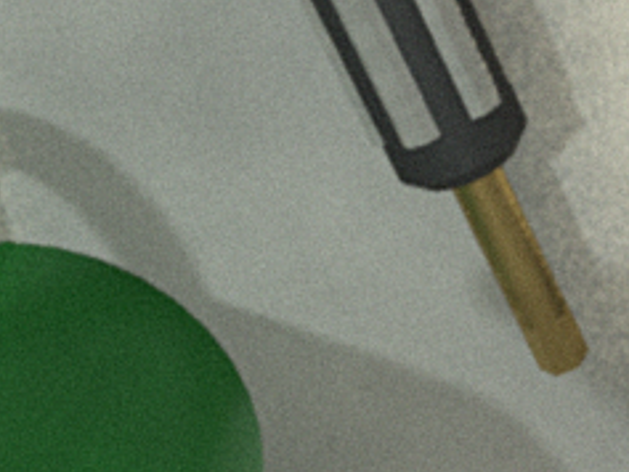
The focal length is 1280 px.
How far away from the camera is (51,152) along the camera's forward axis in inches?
8.44

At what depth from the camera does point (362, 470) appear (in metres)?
0.237

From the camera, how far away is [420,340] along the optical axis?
226 millimetres

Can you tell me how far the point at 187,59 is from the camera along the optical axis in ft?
0.679

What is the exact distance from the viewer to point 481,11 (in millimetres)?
189

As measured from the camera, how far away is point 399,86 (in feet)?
0.600

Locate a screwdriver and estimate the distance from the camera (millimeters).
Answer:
[412,46], 181 millimeters
